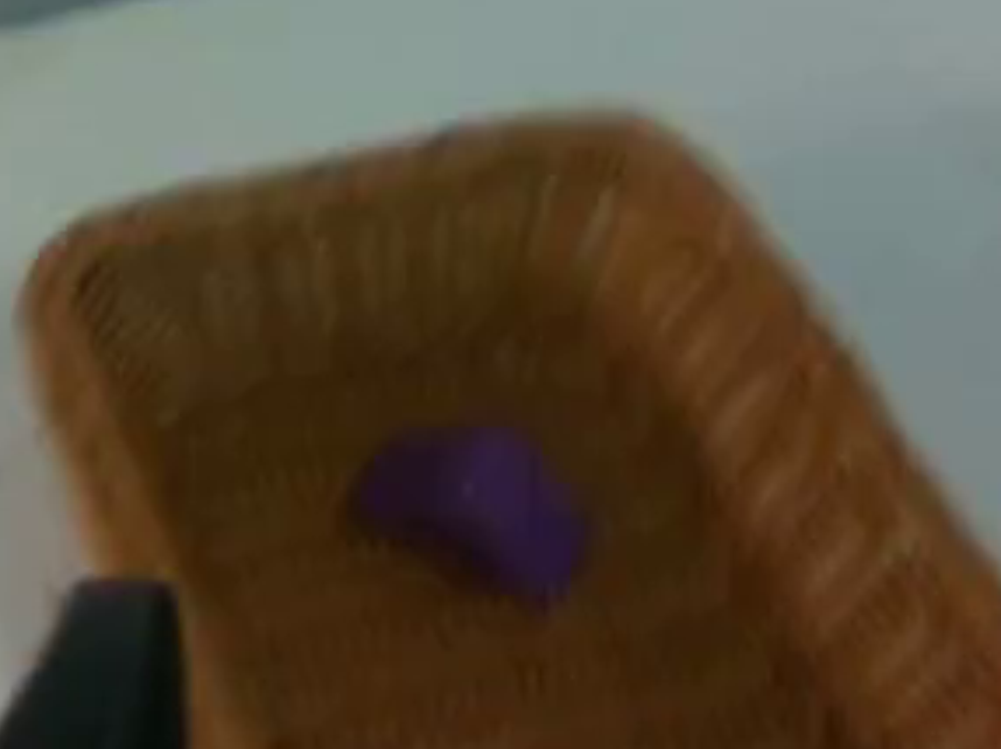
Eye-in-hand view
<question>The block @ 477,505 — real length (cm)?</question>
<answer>5.7 centimetres</answer>
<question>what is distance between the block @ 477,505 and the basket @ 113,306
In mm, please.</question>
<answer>108 millimetres</answer>
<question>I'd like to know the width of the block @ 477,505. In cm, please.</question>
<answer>3.8 centimetres</answer>
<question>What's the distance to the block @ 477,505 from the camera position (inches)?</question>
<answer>21.6 inches</answer>
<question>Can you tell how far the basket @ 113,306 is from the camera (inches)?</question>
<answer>22.5 inches</answer>
